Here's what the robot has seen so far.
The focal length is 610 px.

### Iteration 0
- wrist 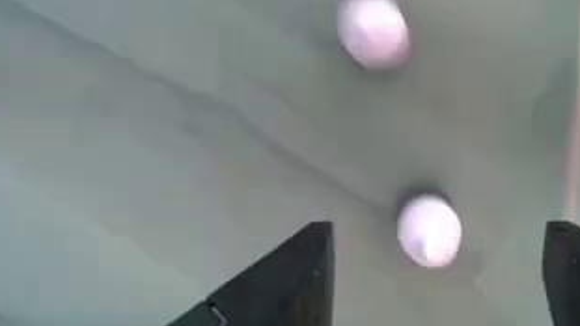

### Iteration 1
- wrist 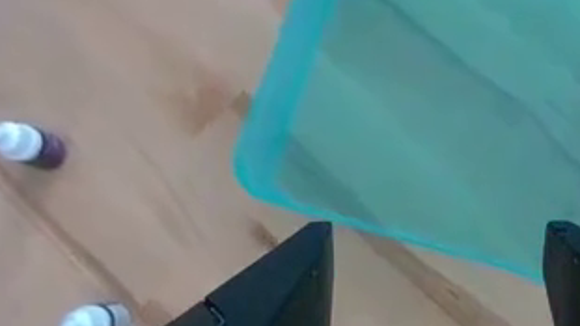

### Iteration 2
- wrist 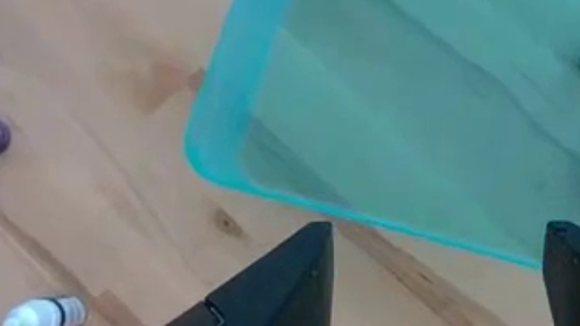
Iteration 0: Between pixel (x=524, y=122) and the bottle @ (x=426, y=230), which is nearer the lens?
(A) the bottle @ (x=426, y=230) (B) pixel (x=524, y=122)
(A)

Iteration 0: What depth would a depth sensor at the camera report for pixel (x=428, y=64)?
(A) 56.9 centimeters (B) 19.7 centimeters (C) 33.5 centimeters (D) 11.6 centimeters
(B)

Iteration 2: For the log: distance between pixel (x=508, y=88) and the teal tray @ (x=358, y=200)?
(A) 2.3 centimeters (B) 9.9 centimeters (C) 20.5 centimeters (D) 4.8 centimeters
(B)

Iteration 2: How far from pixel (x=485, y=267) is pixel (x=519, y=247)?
2.0 centimeters

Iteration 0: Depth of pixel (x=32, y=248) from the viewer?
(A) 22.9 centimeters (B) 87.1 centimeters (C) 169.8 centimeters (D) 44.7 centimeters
(A)

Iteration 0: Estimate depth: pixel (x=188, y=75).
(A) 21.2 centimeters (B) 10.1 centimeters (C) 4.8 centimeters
(A)

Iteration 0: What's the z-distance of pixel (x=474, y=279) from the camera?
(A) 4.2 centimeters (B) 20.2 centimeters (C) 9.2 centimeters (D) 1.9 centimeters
(B)

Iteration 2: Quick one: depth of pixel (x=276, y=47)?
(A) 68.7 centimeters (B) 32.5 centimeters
(B)

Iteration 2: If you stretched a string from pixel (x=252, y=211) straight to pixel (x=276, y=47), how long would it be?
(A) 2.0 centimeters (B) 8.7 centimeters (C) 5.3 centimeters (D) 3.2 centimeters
(B)

